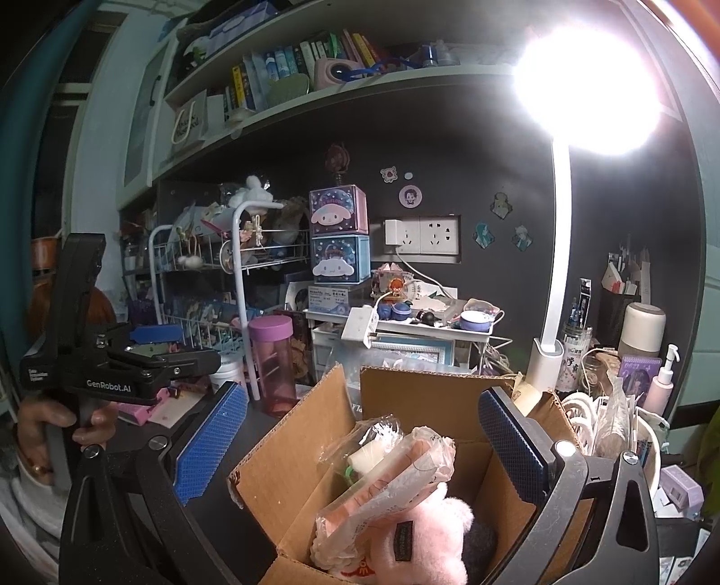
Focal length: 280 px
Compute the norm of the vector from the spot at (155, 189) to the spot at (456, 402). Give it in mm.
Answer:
Straight line: 906 mm.
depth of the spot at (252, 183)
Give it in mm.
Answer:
Close to 477 mm.
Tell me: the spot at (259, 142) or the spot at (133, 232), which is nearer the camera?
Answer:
I'd say the spot at (259, 142).
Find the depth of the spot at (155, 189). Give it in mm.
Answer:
607 mm, roughly.
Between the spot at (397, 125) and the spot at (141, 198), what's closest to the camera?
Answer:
That would be the spot at (397, 125).
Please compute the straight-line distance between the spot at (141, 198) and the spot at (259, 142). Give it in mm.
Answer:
About 531 mm.
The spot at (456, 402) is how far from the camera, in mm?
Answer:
Somewhere near 208 mm.
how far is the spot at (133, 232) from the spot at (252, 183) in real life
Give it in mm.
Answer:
roughly 669 mm
